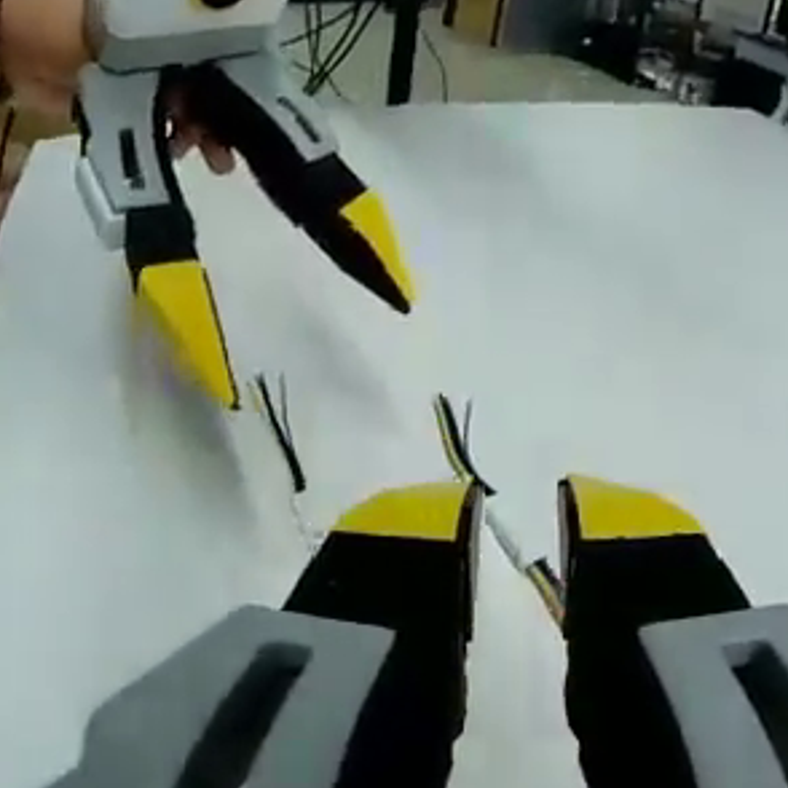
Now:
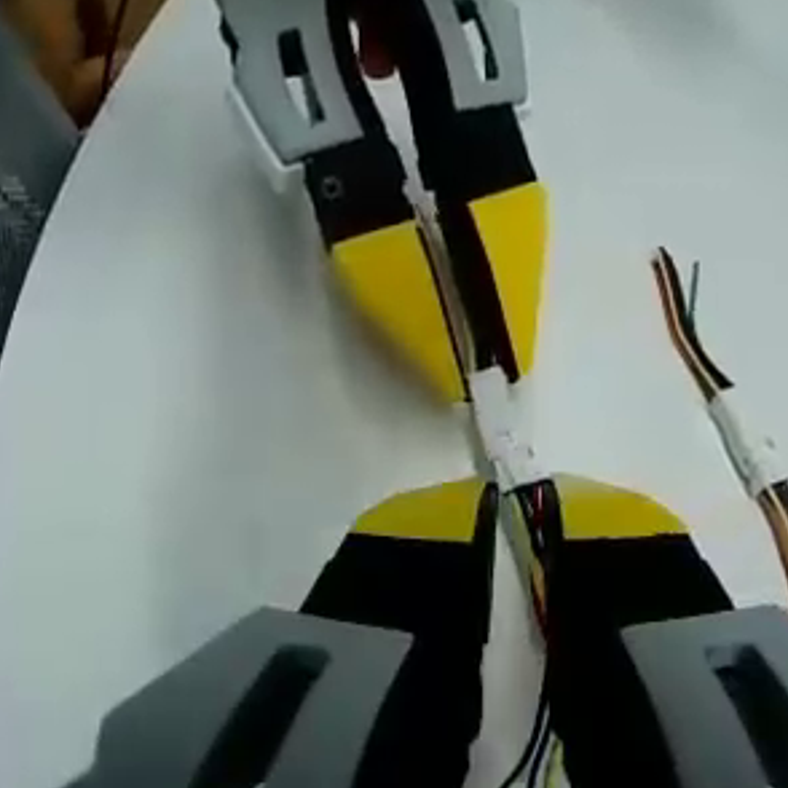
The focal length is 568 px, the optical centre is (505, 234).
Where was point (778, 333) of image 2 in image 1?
[553, 446]
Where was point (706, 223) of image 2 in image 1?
[490, 363]
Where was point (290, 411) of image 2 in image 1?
[178, 542]
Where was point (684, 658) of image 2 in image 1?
on the gripper
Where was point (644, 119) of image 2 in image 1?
[439, 274]
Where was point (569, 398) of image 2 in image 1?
hidden
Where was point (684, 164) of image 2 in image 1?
[473, 312]
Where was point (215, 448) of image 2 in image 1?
[127, 574]
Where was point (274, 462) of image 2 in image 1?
[172, 580]
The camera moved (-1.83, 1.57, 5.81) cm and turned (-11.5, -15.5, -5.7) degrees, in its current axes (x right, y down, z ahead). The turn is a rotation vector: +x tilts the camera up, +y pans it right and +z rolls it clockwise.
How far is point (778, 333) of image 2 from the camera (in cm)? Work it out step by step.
Same point in image 1: (553, 446)
Lens distortion: too large to triangulate
Depth: about 18.9 cm
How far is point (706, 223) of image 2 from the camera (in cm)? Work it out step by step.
Same point in image 1: (490, 363)
Lens distortion: too large to triangulate
Depth: about 23.2 cm
